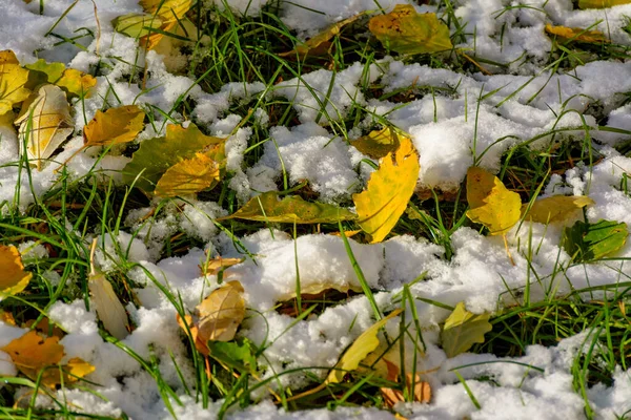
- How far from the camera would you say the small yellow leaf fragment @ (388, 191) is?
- ~57.5 centimetres.
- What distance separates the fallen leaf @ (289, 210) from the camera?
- ~59.2 centimetres.
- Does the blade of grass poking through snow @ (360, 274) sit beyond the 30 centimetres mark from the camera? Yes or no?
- Yes.
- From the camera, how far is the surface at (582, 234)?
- ~59.2 centimetres.
